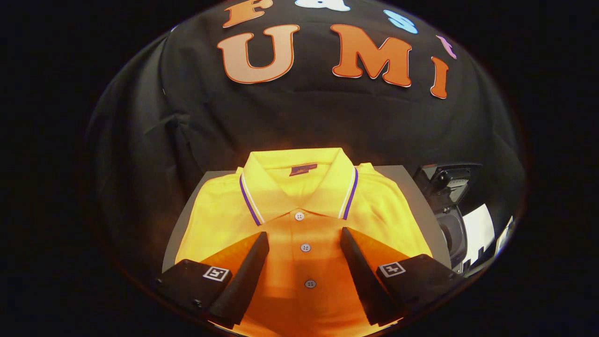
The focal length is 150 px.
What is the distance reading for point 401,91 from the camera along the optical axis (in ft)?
1.599

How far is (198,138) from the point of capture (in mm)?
581

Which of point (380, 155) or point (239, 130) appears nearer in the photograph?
point (239, 130)

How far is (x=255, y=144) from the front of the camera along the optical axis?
0.707 m

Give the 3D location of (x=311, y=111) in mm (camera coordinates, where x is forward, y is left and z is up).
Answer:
(590, -34, 291)

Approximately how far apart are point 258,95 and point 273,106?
87mm

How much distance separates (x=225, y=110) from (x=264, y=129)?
0.711 ft

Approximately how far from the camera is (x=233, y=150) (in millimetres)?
721

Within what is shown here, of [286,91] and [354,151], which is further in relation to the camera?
[354,151]

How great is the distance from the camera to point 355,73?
45.1 cm

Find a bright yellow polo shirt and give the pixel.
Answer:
(300, 206)

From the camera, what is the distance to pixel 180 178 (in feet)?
1.764

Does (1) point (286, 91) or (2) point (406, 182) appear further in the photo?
(1) point (286, 91)

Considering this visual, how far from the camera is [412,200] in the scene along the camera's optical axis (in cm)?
20.0

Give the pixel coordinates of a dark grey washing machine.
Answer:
(449, 206)

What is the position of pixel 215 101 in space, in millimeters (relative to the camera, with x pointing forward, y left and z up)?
(515, 394, 358)

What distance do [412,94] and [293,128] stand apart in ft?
2.105

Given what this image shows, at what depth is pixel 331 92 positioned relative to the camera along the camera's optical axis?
0.525m

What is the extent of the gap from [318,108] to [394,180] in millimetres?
479
